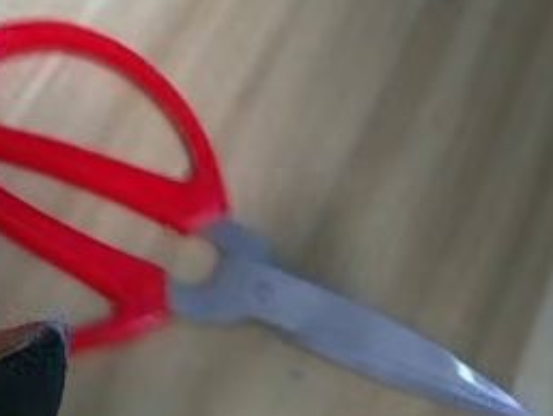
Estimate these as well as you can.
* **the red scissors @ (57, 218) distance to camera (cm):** 20.2
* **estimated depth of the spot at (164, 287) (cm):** 19.4
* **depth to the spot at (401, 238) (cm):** 21.7
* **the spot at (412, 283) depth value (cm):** 21.1
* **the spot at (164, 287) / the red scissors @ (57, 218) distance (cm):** 3.2
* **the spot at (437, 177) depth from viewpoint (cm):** 22.6
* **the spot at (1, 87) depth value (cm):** 22.4
